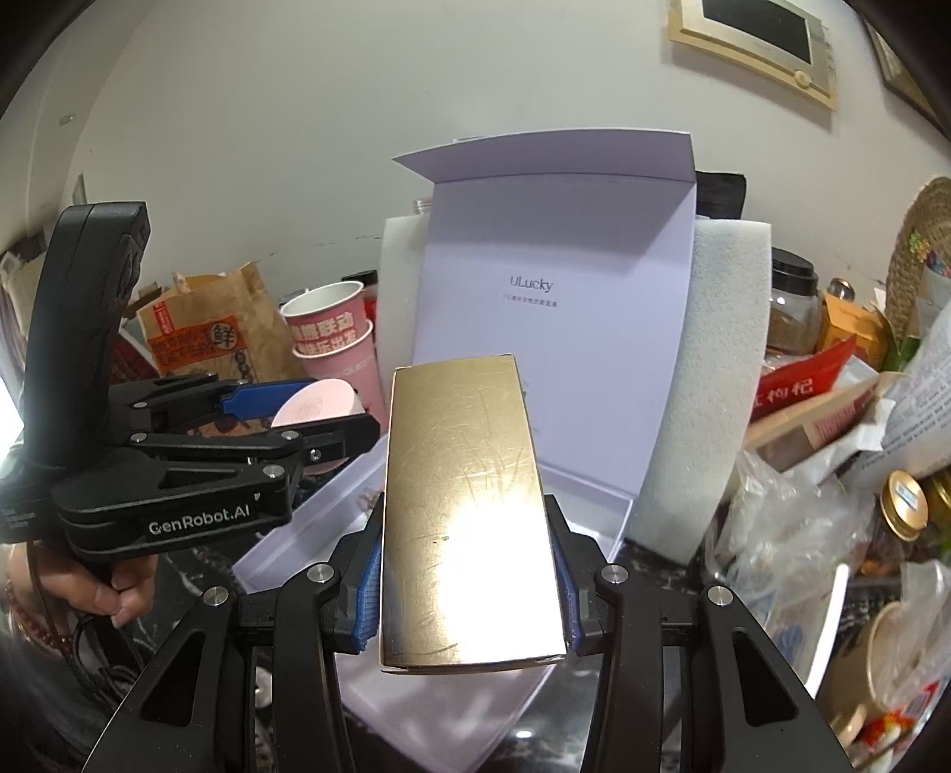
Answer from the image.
For a two-finger grasp, how wide is the long gold box?
[A] 4.3 cm
[B] 1.1 cm
[C] 2.2 cm
[A]
Give the 3D distance separating the long gold box at (466,505) and the compact at (318,407).
[A] 10.5 cm
[B] 33.6 cm
[C] 15.5 cm
[D] 22.8 cm
[A]
How far back from the lens is the long gold box?
[A] 9.5 cm
[B] 41.1 cm
[C] 19.8 cm
[D] 85.3 cm
[A]
